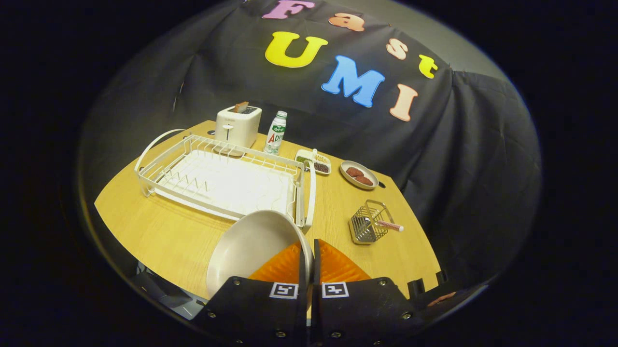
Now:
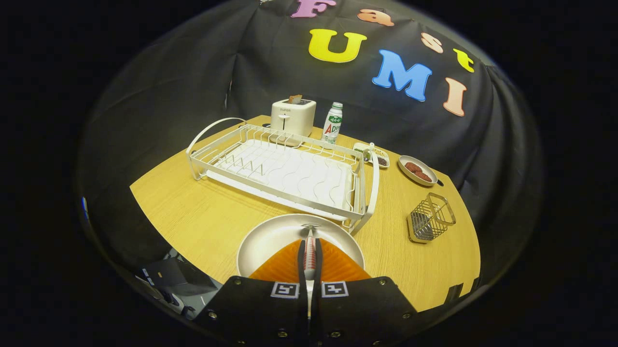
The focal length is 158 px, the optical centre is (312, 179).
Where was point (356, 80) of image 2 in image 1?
[305, 85]
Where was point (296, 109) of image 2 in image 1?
[240, 119]
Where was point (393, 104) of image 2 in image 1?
[339, 110]
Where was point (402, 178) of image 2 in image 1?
[344, 183]
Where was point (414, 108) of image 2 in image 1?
[360, 113]
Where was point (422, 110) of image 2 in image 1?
[368, 115]
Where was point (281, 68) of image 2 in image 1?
[234, 71]
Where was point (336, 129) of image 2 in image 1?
[279, 138]
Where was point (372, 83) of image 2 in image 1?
[321, 89]
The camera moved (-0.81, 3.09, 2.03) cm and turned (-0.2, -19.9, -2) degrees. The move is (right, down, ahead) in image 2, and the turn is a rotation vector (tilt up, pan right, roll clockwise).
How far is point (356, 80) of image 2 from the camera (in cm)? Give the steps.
Match in image 1: (305, 85)
Lens distortion: too large to triangulate
Estimated depth: about 67.2 cm
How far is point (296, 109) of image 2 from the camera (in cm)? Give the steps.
Match in image 1: (240, 119)
Lens distortion: too large to triangulate
Estimated depth: about 44.2 cm
